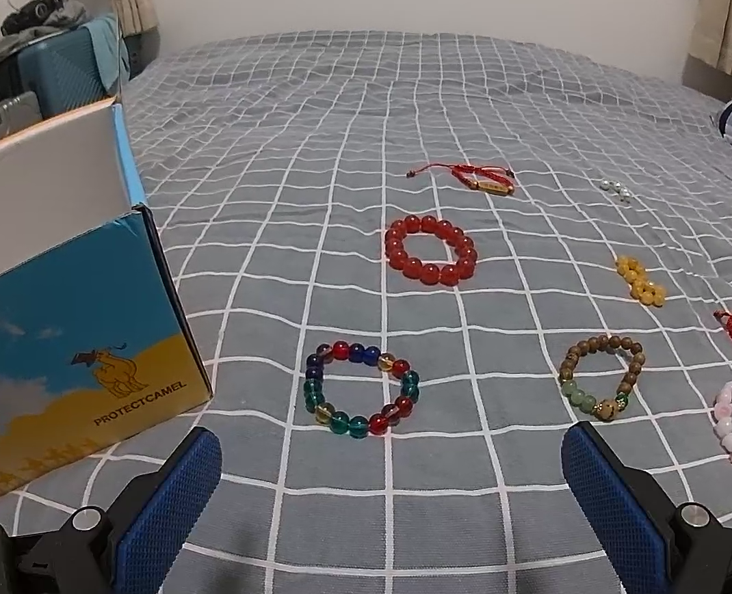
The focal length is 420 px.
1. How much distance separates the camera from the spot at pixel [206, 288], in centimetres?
Roughly 27.3 centimetres.
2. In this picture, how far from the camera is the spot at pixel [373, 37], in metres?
Roughly 1.021 metres.
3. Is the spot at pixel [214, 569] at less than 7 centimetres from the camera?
No.
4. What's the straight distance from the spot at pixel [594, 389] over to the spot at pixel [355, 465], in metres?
Roughly 0.139 metres.
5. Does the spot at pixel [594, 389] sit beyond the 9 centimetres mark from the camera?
Yes.
